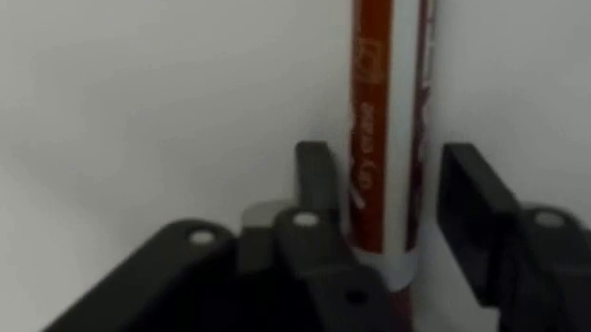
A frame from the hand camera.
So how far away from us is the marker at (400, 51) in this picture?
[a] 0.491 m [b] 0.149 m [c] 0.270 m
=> [b]
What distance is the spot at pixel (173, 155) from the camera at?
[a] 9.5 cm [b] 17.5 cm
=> [b]
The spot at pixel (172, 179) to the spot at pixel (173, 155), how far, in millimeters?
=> 7 mm
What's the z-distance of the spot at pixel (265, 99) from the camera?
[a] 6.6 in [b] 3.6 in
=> [a]
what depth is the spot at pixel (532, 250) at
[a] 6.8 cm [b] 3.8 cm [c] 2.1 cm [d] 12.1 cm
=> [d]
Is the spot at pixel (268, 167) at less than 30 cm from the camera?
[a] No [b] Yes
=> [b]
